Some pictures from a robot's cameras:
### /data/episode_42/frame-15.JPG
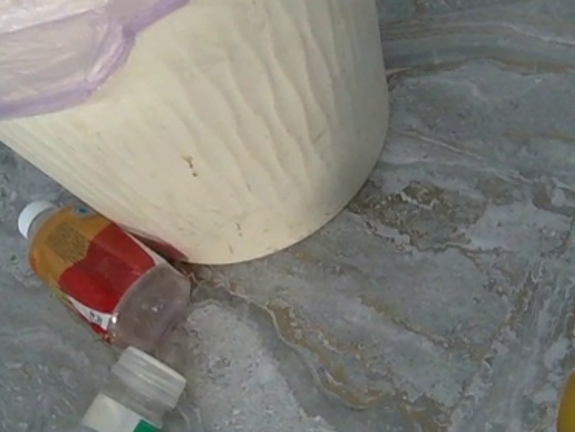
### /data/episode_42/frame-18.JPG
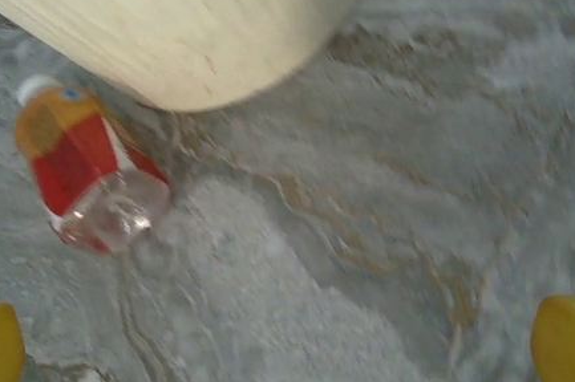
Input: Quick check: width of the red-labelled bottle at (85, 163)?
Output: 5.5 cm
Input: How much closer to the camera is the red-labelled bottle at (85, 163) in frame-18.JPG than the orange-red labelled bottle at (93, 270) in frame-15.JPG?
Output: 8.5 cm
